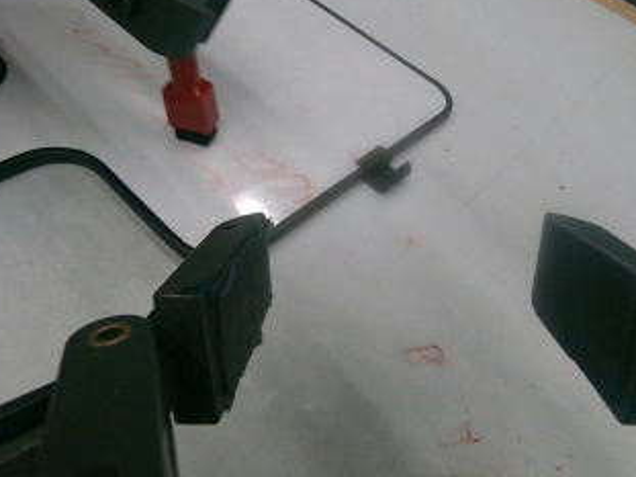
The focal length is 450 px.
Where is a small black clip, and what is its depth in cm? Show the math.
Pixel: (381, 175)
Edges: (371, 151), (396, 184)
Span in the image = sqrt((396 - 371)^2 + (184 - 151)^2) = 41 px
Physical span ≈ 1.8 cm
Distance = focal length * physical span / span in the image = 450 * 1.8 / 41 = 19.8 cm
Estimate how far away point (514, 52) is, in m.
0.287
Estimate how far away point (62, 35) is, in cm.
20.0
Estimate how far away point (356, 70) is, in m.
0.234
